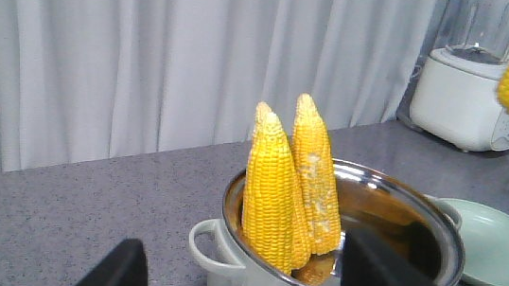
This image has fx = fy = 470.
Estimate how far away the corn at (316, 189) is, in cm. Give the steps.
Real size ~ 18.2 cm
Edge pixels: (303, 94), (326, 252)
Size in pixels = sqrt((326 - 303)**2 + (252 - 94)**2) = 160 px
Distance = focal length * real size / size in pixels = 470 * 18.2 / 160 = 53.5 cm
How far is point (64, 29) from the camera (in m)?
0.664
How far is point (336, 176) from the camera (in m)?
0.571
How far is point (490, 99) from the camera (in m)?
0.898
